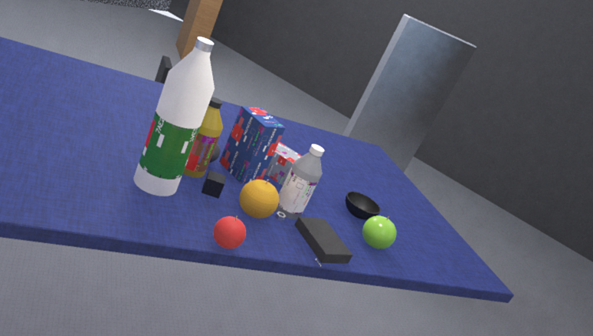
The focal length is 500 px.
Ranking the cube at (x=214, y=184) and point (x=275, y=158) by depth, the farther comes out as point (x=275, y=158).
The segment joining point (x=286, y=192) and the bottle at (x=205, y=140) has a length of 8.3 inches.
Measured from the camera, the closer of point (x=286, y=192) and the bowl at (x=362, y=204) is point (x=286, y=192).
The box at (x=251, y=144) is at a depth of 44.8 inches.
